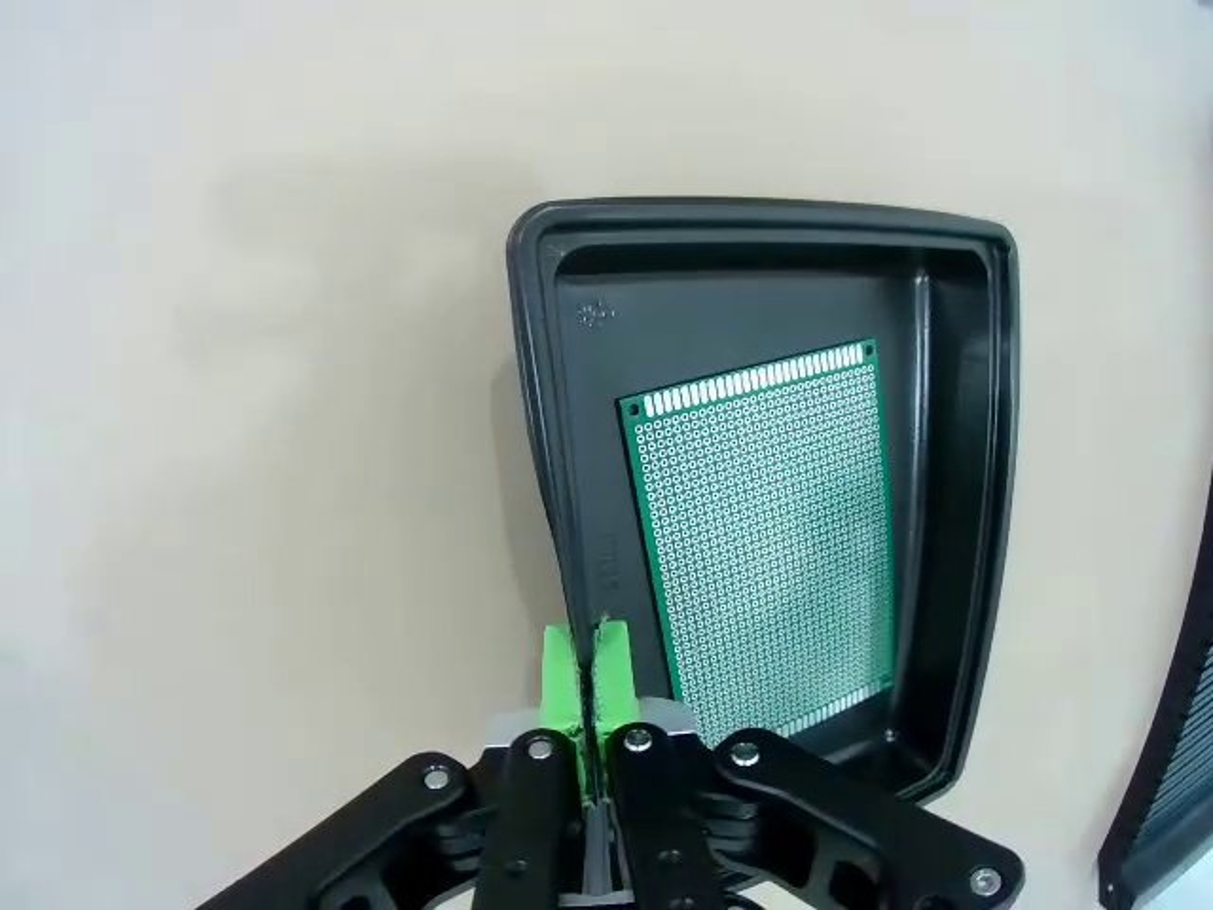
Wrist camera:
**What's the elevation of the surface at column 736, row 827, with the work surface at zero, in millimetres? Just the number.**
91

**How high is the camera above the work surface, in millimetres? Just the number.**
165

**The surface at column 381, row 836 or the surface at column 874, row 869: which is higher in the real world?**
surface at column 874, row 869

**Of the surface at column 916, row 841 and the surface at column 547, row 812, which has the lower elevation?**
surface at column 547, row 812

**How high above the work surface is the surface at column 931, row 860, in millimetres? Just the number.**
117

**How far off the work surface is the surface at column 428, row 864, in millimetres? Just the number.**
86

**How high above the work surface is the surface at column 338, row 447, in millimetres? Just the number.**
0

